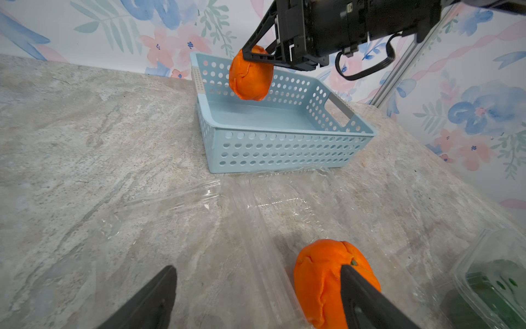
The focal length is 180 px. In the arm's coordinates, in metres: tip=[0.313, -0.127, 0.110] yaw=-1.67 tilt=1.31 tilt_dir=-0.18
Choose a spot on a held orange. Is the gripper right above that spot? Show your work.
Held orange: at (250, 77)
Where the gripper would land: (228, 317)
Offset right in the image ≈ -0.016 m (measured in the arm's xy plane; from this camera angle, the point appears right of the landing spot)
Offset up in the image ≈ 0.241 m
Image right, in the arm's axes = (cos(yaw), sin(yaw)) = (cos(-1.67), sin(-1.67)) = (-0.099, -0.995)
Image up, in the arm's axes = (-sin(yaw), cos(yaw)) = (0.995, -0.099)
Move = offset right × image right + offset up × image up = -0.016 × (-0.099, -0.995) + 0.241 × (0.995, -0.099) = (0.241, -0.008) m
New position = tip + move = (0.313, -0.127) + (0.241, -0.008) = (0.554, -0.135) m
Length of the move = √(0.241² + (-0.008)²) = 0.241 m
Lined up (within 0.02 m)? 0.241 ≥ 0.02, so no
